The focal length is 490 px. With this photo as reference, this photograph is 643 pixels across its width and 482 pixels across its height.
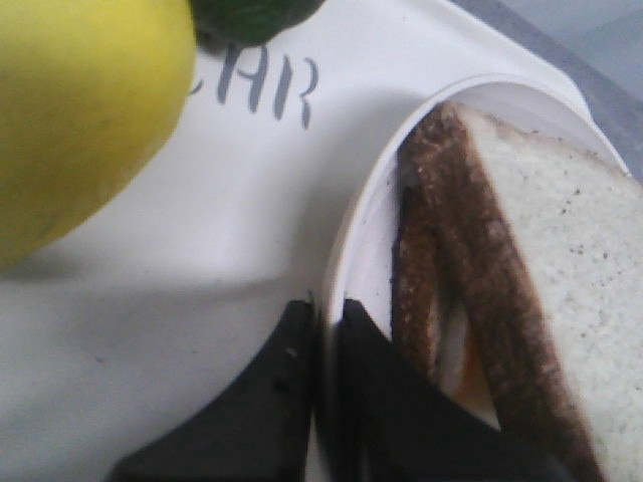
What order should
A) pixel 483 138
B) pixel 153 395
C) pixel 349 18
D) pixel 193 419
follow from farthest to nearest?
pixel 349 18
pixel 483 138
pixel 153 395
pixel 193 419

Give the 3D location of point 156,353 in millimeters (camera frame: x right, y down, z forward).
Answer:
(-42, 34, 125)

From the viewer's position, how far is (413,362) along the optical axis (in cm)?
14.6

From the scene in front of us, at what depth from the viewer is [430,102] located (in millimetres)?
153

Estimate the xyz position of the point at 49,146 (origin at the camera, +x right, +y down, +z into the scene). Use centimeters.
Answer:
(-3.9, -1.0, 7.1)

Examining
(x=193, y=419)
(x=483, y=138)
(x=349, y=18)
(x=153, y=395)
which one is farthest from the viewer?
(x=349, y=18)

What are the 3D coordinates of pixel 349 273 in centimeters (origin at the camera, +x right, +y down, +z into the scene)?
(0.8, 1.7, 14.8)

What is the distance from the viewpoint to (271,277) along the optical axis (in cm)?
15.4

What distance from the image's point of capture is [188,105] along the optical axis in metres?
0.149

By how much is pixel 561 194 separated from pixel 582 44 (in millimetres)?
320

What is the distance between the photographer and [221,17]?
0.128m

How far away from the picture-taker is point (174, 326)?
0.426 feet

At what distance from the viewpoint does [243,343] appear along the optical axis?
5.57 inches

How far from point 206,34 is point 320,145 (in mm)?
54

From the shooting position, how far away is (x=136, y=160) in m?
0.088

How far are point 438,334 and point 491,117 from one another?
0.234 feet

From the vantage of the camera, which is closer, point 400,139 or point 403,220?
point 400,139

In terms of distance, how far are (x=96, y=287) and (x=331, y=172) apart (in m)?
0.091

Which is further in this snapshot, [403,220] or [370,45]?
[370,45]

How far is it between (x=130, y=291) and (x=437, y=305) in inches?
3.40

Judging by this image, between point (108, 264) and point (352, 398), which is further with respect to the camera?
point (108, 264)

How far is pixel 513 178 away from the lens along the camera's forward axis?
0.145 m

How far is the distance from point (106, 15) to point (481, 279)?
105mm
